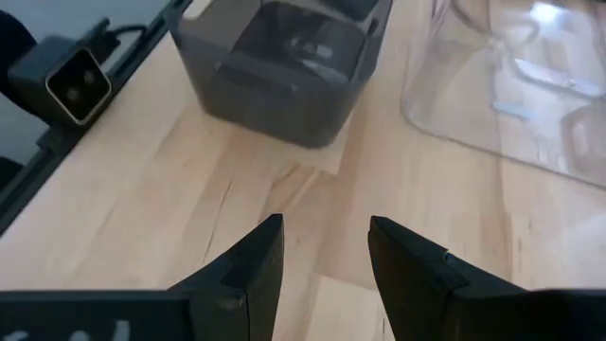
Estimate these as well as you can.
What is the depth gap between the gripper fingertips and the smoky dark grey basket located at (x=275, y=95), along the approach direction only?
That'd be 11.1 cm.
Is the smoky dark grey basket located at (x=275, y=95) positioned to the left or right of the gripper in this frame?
The answer is left.
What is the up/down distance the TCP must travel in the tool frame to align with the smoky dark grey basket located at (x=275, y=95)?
Just 3.2 cm up.
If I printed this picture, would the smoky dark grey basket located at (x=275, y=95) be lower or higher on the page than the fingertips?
The smoky dark grey basket located at (x=275, y=95) is higher in the picture.
